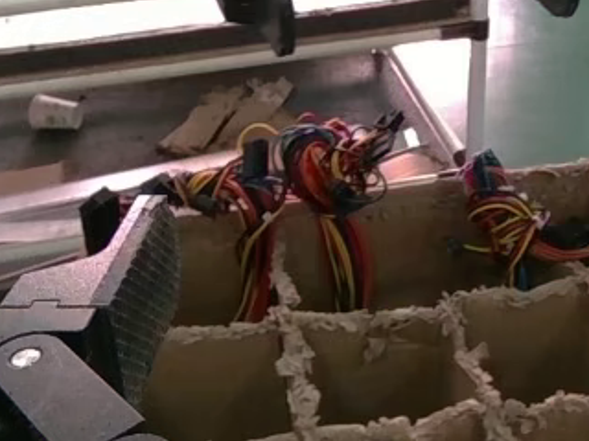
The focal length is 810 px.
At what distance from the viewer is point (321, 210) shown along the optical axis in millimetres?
490

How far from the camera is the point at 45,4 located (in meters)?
1.084

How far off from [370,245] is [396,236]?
0.018 m

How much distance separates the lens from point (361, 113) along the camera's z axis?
1.651m

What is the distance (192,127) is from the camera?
165.1 cm

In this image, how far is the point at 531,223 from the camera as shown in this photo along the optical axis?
1.572ft

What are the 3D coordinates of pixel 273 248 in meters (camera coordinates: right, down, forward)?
(-0.011, 0.017, 0.489)

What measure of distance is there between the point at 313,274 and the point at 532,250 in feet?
0.456

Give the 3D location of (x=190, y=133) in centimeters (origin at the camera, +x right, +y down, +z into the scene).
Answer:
(-20.3, -17.7, 163.4)

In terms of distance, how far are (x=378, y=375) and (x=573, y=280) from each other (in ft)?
0.413

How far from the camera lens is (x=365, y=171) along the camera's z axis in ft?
1.599

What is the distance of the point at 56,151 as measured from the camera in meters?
1.640

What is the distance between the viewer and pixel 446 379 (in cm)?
45.8

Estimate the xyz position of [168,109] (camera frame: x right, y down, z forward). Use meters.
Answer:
(-0.263, -0.239, 1.738)

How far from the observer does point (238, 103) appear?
170.9cm
